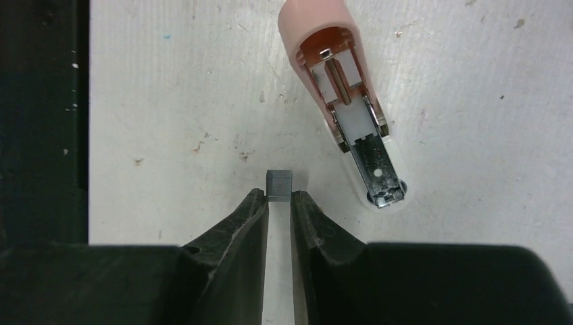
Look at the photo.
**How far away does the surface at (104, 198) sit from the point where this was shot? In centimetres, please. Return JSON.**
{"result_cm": 19.7}

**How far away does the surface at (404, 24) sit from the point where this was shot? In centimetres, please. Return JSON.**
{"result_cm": 13.7}

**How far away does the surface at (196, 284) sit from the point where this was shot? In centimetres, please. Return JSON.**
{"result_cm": 3.7}

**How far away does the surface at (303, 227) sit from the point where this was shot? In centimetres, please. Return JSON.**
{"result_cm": 9.4}

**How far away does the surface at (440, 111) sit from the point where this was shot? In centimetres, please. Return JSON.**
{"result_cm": 14.2}

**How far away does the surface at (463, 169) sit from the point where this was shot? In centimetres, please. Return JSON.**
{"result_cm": 14.5}

